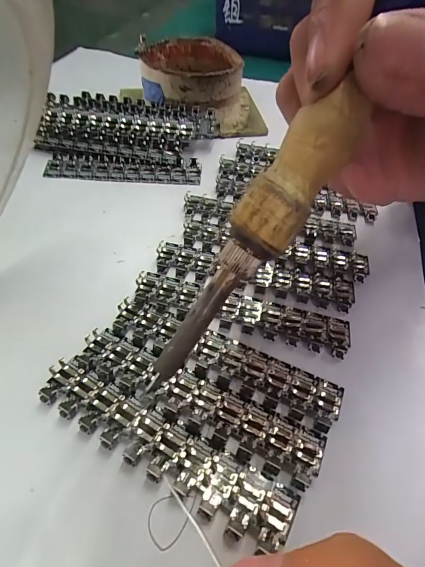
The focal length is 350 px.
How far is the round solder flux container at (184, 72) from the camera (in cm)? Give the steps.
Edge pixels: (140, 72), (242, 72)
Real span ≈ 8.8 cm
Span in pixels = 242 - 140 = 102 px
Depth = focal length · real span / span in pixels = 350 · 8.8 / 102 = 30.2 cm
